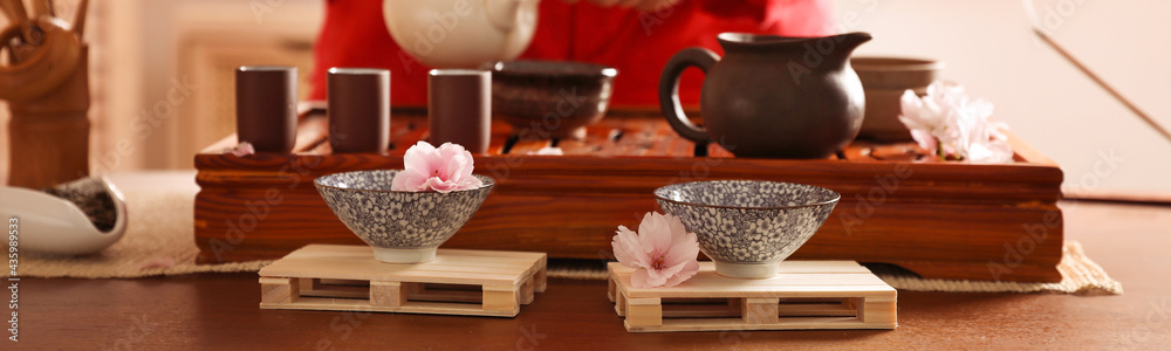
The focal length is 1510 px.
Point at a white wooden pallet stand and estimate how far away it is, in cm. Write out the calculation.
Pixel: (403, 282)
Edges: (260, 282), (543, 282)
Span in pixels = 543 - 260 = 283 px
Real span ≈ 11.4 cm
Depth = focal length · real span / span in pixels = 1510 · 11.4 / 283 = 60.8 cm
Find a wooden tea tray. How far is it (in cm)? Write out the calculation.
Pixel: (622, 193)
Edges: (200, 181), (1061, 217)
Span in pixels = √((1061 - 200)² + (217 - 181)²) = 862 px
Real span ≈ 38.1 cm
Depth = focal length · real span / span in pixels = 1510 · 38.1 / 862 = 66.7 cm
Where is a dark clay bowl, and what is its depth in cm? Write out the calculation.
Pixel: (550, 96)
Edges: (492, 96), (609, 96)
Span in pixels = 609 - 492 = 117 px
Real span ≈ 5.9 cm
Depth = focal length · real span / span in pixels = 1510 · 5.9 / 117 = 76.1 cm
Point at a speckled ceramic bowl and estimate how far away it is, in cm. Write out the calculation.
Pixel: (748, 220)
Edges: (664, 211), (821, 222)
Span in pixels = √((821 - 664)² + (222 - 211)²) = 157 px
Real span ≈ 6.0 cm
Depth = focal length · real span / span in pixels = 1510 · 6.0 / 157 = 57.7 cm
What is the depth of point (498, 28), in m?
0.817
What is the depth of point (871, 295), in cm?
58.4
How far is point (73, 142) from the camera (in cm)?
75.8
